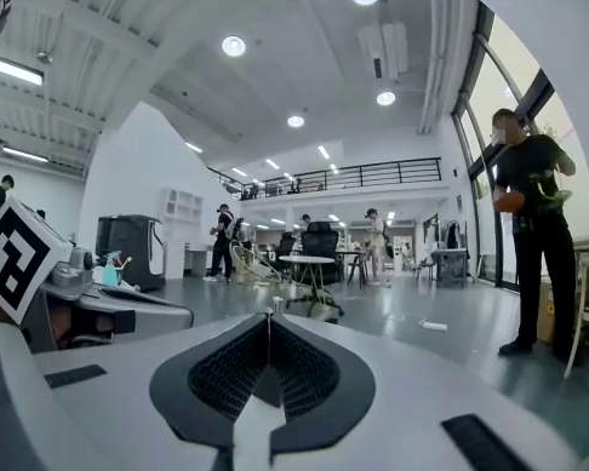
The distance between the camera and the surface at [326, 281] comes out to 194 centimeters.
In the real scene, the surface at [402, 99] and the surface at [278, 153] are separated by 473 centimeters, point to point.
The picture puts the surface at [177, 118] at a depth of 532 centimeters.
The distance from the camera to the surface at [170, 282] is 278 centimeters.
A string stretched from the surface at [177, 118] to the surface at [278, 151] would measure 421 centimeters.
The distance between the camera and the surface at [169, 165] comes out to 319 centimeters.
